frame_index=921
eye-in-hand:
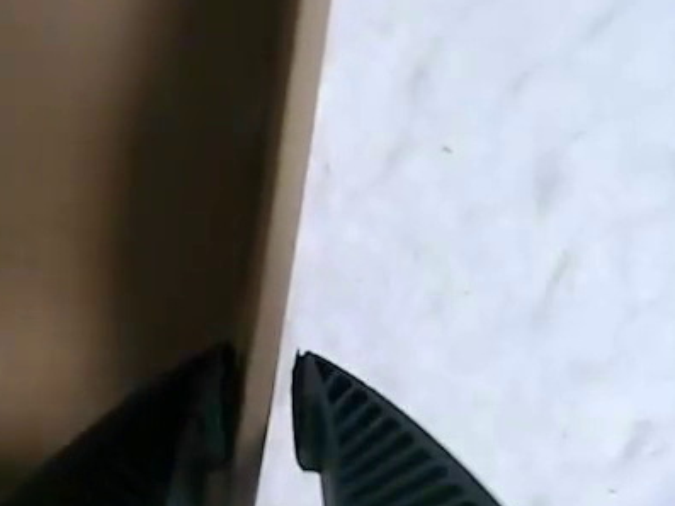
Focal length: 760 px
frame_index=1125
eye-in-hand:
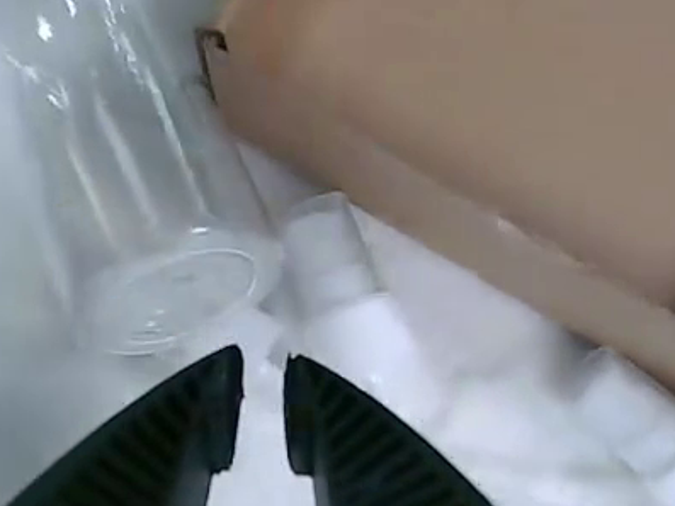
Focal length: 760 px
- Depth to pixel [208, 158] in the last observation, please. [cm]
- approx. 19.6 cm
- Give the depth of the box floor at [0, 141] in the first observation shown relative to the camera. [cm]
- approx. 16.2 cm
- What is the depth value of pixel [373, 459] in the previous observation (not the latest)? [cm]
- approx. 10.7 cm
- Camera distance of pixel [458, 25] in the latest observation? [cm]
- approx. 21.4 cm
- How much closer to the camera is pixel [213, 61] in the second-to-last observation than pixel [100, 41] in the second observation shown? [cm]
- 3.3 cm
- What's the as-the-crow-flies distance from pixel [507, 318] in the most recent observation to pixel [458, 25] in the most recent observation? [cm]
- approx. 8.2 cm
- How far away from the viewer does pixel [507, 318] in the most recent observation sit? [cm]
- approx. 19.3 cm
